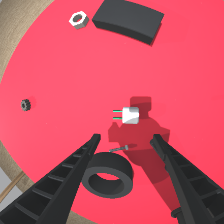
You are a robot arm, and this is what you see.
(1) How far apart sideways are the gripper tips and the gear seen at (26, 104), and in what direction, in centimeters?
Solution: In the left-right direction, the gear seen at (26, 104) is displaced from the claw by 23.6 centimeters left.
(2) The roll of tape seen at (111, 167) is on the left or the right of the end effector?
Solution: Horizontally, the roll of tape seen at (111, 167) is offset from the gripper to the left.
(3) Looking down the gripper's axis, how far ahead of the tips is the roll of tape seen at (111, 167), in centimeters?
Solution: Projected onto the approach axis, the distance from the fingertips to the roll of tape seen at (111, 167) comes to 4.7 centimeters.
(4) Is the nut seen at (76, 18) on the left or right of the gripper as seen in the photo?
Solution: Aligning the TCP with the nut seen at (76, 18) requires a shift to the left.
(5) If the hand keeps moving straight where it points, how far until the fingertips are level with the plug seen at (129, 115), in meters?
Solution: The forward offset of the plug seen at (129, 115) from the gripper's fingertips along the tool axis is 0.066 meters.
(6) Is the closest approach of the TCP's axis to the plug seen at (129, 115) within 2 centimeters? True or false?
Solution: true
